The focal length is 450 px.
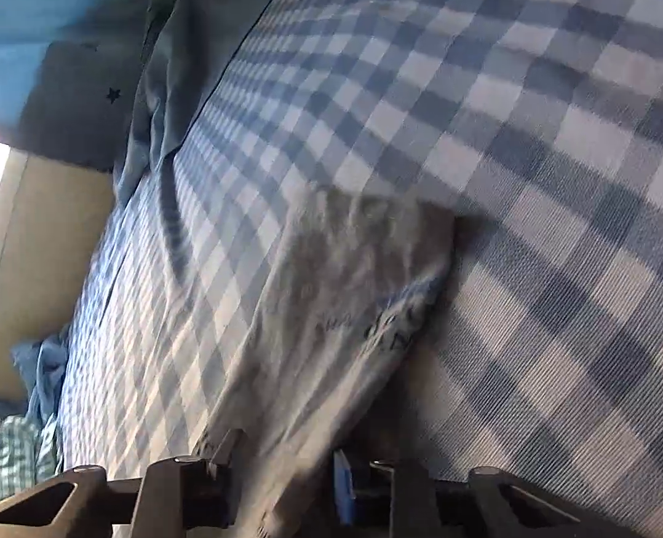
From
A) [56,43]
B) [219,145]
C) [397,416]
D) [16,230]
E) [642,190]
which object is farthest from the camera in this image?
[16,230]

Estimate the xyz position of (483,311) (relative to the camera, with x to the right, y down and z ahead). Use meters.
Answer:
(0.055, 0.014, 0.159)

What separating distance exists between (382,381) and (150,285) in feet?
1.364

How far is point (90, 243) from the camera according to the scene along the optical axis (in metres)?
0.977

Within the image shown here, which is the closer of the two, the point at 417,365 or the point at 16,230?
the point at 417,365

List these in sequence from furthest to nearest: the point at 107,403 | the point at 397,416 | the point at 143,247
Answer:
the point at 143,247 → the point at 107,403 → the point at 397,416

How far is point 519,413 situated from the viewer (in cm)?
13.4

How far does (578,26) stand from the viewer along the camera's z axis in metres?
0.157

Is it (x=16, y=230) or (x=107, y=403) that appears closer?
(x=107, y=403)

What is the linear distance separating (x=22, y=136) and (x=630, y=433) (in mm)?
1035

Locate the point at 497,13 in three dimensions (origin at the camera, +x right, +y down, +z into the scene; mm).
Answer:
(87, -133, 199)

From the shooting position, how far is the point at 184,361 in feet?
1.171

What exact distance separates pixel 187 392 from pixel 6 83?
2.763 ft

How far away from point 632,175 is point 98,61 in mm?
966

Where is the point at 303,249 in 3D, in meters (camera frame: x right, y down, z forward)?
(-0.012, -0.008, 0.194)

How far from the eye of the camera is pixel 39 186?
866 mm

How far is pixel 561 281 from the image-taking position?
0.138 m

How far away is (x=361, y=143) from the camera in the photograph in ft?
0.838

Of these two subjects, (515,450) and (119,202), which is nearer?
(515,450)

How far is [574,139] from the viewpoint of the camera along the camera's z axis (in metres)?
0.148

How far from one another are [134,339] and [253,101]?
300 mm

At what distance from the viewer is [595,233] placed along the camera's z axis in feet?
0.435

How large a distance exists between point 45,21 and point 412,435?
3.202ft
